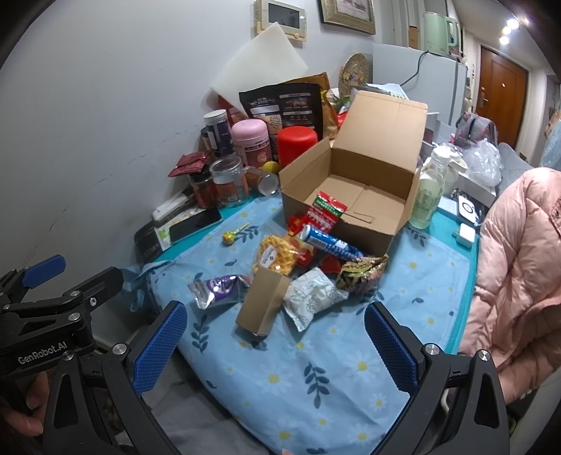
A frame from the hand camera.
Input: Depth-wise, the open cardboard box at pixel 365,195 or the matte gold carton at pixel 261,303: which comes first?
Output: The matte gold carton.
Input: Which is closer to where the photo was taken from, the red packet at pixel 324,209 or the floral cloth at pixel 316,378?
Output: The floral cloth.
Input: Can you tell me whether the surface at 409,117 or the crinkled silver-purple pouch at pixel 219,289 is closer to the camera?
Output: The crinkled silver-purple pouch at pixel 219,289.
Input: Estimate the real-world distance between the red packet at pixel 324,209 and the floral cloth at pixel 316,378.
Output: 271 millimetres.
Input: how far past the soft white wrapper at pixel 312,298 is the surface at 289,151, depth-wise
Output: 167 millimetres.
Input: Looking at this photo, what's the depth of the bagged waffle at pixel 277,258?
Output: 376 millimetres.
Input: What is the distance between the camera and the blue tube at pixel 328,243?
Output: 340 millimetres.
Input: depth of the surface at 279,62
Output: 550 millimetres.
